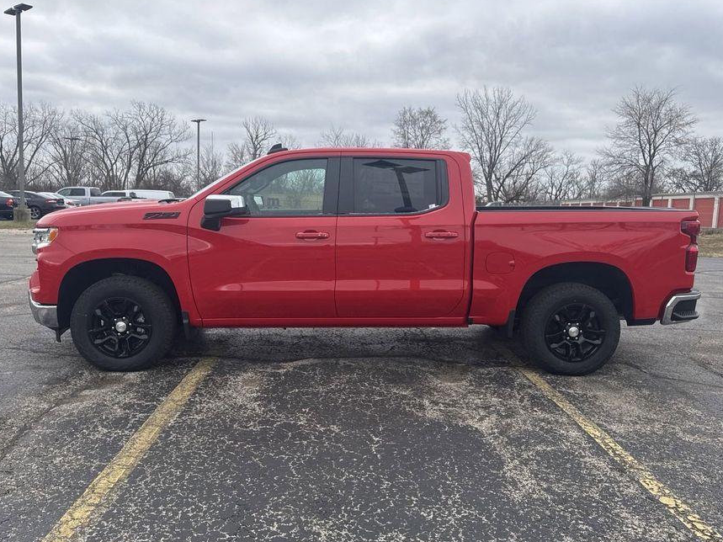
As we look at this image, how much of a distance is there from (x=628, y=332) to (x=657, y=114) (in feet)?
166

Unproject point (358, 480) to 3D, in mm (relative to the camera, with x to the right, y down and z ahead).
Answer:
(-18, 1095, 2797)

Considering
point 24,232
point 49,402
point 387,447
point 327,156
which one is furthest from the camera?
point 24,232

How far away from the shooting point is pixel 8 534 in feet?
7.54

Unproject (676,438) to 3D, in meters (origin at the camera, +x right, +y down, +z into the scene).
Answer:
(1.97, 1.05, 3.38)

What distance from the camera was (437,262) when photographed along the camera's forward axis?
430 cm

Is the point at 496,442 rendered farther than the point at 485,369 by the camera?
No

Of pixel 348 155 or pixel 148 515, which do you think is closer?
pixel 148 515

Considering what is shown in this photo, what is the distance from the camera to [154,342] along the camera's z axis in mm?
4352

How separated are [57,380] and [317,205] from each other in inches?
97.6

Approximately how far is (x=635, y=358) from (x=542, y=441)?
2.45 meters

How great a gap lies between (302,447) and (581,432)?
5.79 feet

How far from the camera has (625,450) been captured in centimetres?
321

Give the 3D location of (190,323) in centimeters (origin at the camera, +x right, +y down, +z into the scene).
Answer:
(-140, 43, 440)

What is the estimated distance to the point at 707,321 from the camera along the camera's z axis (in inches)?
276

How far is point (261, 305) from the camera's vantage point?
4310mm

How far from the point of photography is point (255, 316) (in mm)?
4374

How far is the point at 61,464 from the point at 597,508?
279cm

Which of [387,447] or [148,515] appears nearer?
[148,515]

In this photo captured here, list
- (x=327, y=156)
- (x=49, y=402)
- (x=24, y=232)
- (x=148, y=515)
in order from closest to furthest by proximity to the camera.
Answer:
1. (x=148, y=515)
2. (x=49, y=402)
3. (x=327, y=156)
4. (x=24, y=232)

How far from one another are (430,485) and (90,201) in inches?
1352

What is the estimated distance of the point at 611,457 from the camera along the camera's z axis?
3.11 metres

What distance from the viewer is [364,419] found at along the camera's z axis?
356cm
